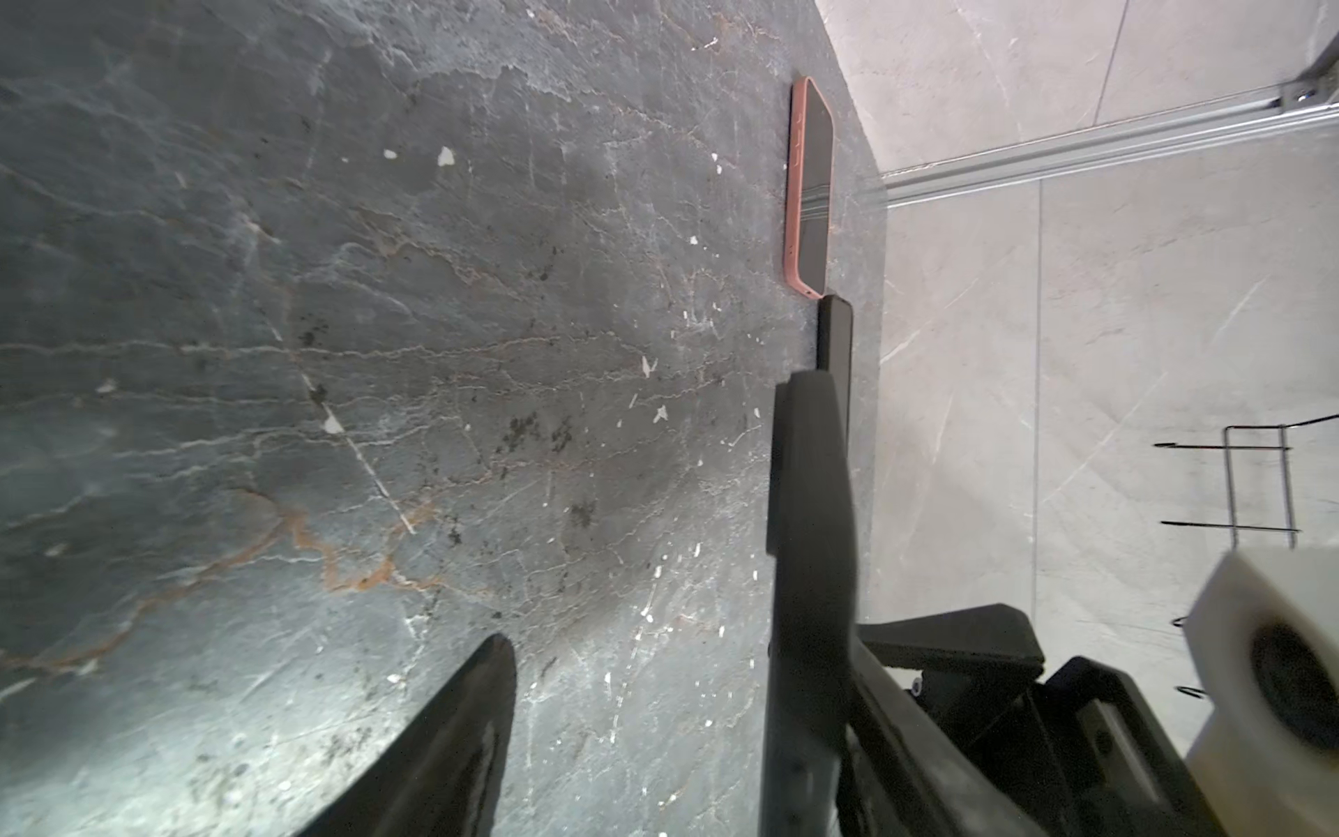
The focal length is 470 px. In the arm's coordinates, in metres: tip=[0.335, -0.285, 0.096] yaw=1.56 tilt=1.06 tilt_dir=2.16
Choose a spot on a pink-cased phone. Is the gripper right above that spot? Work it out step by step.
Pink-cased phone: pixel (808, 188)
Where the gripper would land: (444, 587)
Error right in the picture: about 0.277 m
Error up in the picture: about 0.216 m
Picture right, in the arm's axes = (cos(yaw), sin(yaw)) = (cos(1.56), sin(1.56)) = (0.011, 1.000)
Picture up, in the arm's axes = (-sin(yaw), cos(yaw)) = (-1.000, 0.011)
Move = error right * picture right + error up * picture up = 0.277 * (0.011, 1.000) + 0.216 * (-1.000, 0.011) = (-0.213, 0.279) m
New position = tip + move = (0.335, -0.285) + (-0.213, 0.279) = (0.122, -0.006) m
Length of the move = sqrt((-0.213)^2 + 0.279^2) = 0.351 m
Lined up (within 0.02 m)? 0.351 >= 0.02, so no
